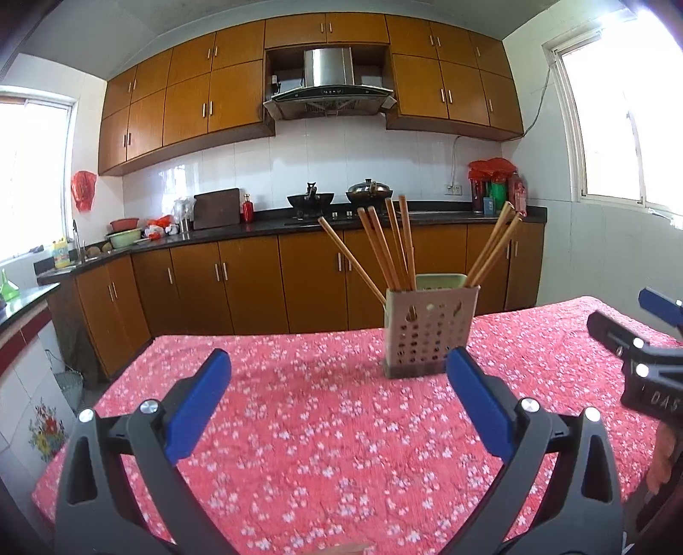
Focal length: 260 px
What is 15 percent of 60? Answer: It's 9.
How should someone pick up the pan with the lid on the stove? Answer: Check whether it's hot first, then hold it by its handles and keep it level so the lid doesn't slide off.
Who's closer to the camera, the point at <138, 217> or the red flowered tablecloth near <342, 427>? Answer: That would be the red flowered tablecloth near <342, 427>.
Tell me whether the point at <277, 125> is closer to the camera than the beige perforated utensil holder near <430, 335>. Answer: No.
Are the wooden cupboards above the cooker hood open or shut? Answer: They are shut.
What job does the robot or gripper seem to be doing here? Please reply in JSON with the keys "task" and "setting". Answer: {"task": "handling chopsticks and their holder", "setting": "kitchen table"}
